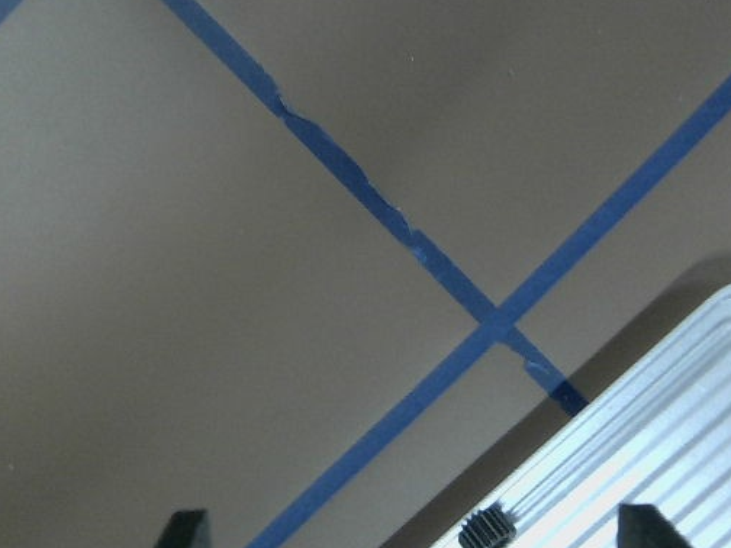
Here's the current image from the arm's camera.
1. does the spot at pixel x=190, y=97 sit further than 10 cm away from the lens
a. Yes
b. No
a
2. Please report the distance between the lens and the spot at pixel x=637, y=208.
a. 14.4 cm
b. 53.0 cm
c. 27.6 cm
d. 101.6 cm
c
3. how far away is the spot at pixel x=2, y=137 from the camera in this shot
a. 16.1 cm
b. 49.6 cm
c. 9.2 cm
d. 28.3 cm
d
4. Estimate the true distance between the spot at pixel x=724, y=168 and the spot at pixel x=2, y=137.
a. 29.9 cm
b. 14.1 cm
a
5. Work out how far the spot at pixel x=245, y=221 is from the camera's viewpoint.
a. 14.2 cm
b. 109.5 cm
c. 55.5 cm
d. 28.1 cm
d
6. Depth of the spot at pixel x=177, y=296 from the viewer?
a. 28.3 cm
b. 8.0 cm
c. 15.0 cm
a
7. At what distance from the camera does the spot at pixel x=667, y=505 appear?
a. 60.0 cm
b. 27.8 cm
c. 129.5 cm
b
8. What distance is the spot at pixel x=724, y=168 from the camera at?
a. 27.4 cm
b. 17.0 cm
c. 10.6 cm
a
